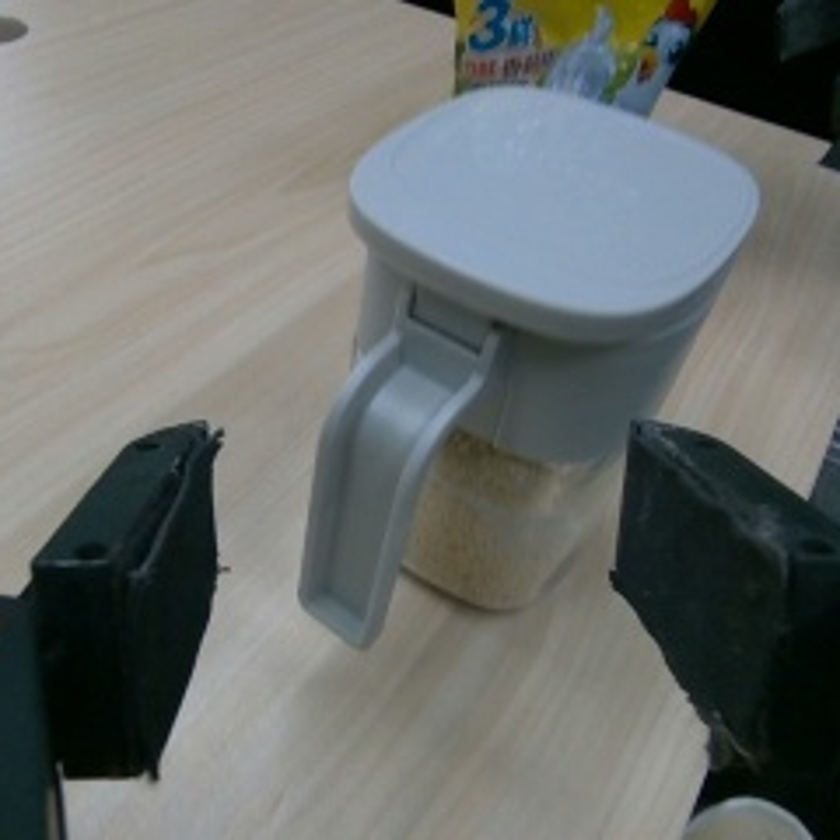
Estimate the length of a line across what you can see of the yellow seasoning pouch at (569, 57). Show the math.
Actual size ≈ 9.4 cm
Edge pixels: (456, 57), (677, 57)
Size in the image = 677 - 456 = 221 px
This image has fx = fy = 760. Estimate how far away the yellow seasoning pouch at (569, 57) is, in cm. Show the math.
Distance = focal length × actual size / size in the image = 760 × 9.4 / 221 = 32.3 cm
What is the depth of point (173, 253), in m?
0.33
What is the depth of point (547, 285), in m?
0.14
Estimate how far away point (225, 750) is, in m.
0.19
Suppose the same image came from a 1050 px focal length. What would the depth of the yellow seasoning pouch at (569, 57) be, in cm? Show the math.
Distance = focal length × actual size / size in the image = 1050 × 9.4 / 221 = 44.7 cm
